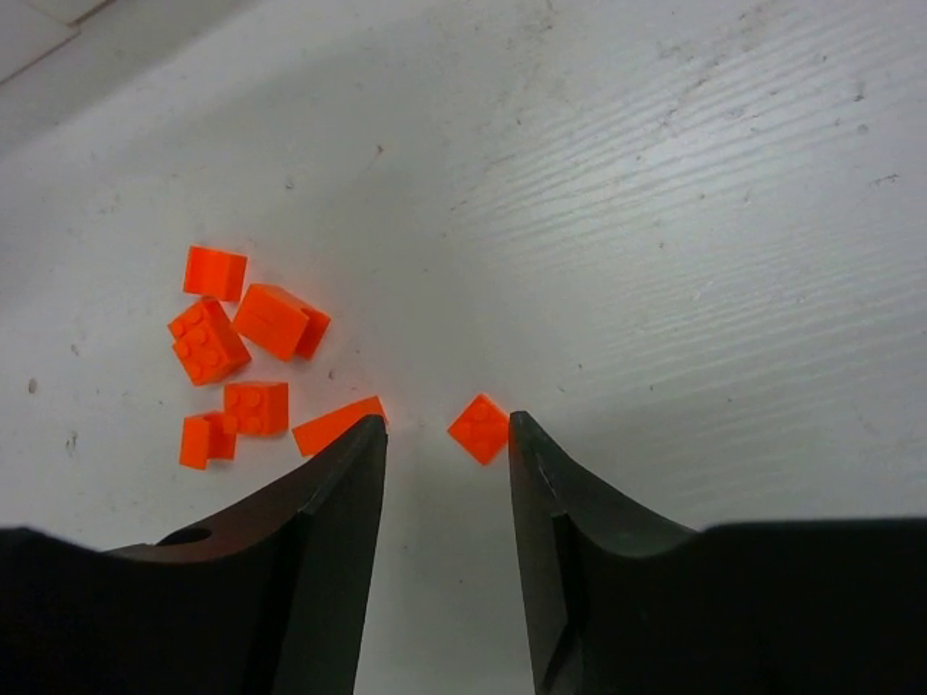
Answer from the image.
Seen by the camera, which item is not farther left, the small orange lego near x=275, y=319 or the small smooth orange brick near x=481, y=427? The small smooth orange brick.
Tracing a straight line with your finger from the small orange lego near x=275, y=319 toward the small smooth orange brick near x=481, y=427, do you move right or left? Right.
